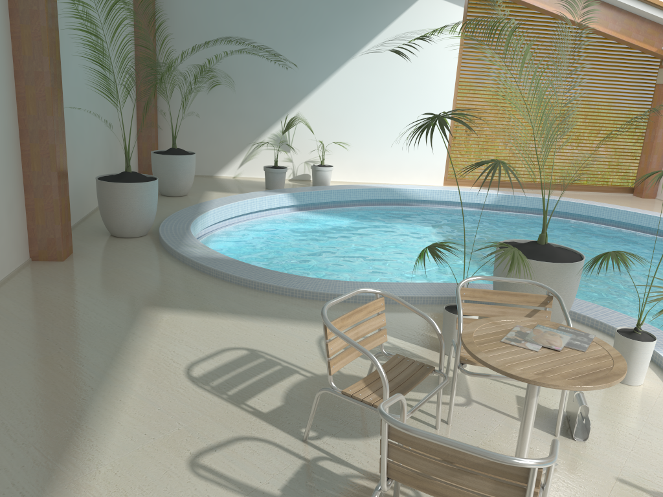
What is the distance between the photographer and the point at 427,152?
11.0 m

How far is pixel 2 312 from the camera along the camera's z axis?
4.29 metres

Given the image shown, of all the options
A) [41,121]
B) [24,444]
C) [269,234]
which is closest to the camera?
[24,444]

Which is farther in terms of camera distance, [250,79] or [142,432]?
[250,79]

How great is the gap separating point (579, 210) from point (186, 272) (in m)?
7.42

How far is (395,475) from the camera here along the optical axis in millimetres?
2076

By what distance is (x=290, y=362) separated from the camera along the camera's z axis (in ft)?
12.5

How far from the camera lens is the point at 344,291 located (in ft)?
16.3

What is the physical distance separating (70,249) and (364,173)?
20.9 ft

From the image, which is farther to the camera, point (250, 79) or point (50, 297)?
point (250, 79)

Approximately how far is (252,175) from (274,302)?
628cm

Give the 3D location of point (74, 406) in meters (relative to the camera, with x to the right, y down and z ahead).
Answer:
(-1.41, 0.87, 3.16)

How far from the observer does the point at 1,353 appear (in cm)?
368

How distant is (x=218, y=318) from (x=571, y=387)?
285cm

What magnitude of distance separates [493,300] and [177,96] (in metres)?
8.29

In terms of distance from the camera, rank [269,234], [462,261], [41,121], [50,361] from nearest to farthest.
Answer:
[50,361], [41,121], [462,261], [269,234]

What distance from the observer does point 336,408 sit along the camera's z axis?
3.31m

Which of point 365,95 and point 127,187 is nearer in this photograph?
point 127,187

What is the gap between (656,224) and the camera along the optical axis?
30.5ft

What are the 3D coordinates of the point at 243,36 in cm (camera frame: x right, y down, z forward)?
(-155, -371, 1005)

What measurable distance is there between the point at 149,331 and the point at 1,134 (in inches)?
87.2

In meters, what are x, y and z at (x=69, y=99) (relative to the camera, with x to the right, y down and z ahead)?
(-2.94, -1.67, 6.45)

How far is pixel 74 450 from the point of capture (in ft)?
9.18
